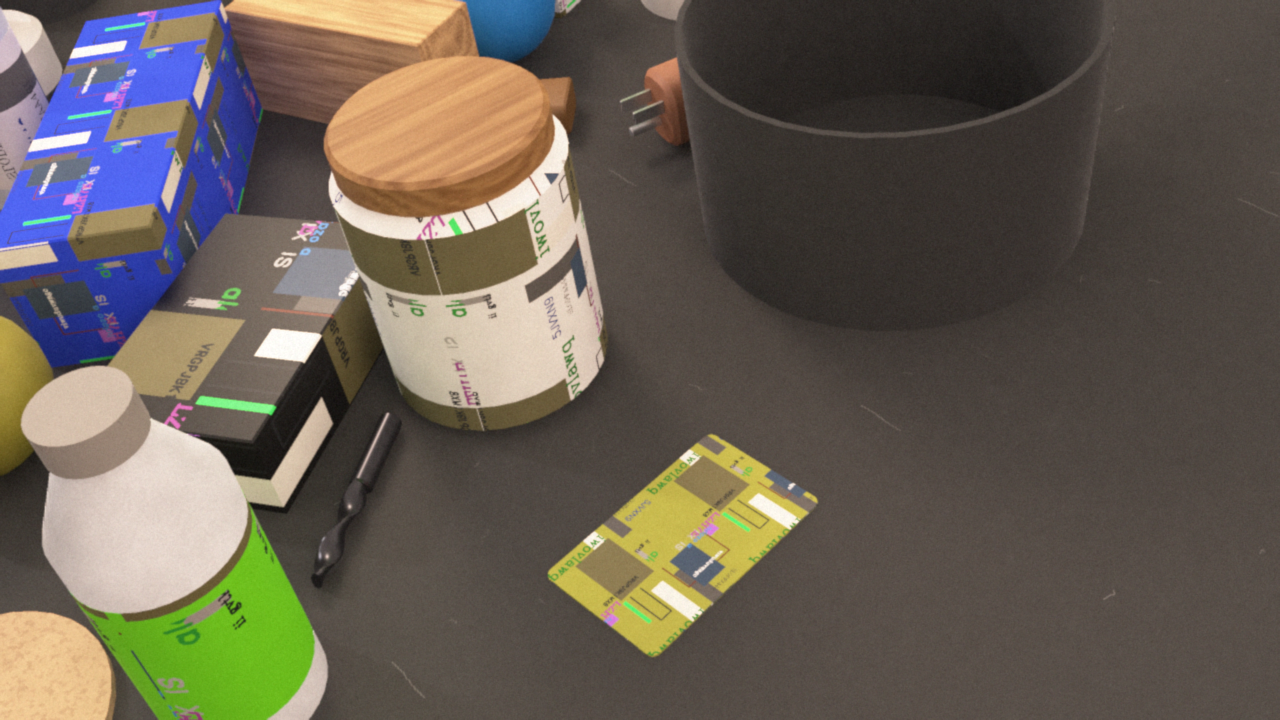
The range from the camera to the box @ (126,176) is 577 millimeters.
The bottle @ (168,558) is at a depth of 377 millimeters.
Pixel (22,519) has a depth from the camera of 533 millimeters.
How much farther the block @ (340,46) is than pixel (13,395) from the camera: 142 millimeters.
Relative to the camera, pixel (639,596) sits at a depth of 466 millimeters.
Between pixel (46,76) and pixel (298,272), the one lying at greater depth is pixel (46,76).
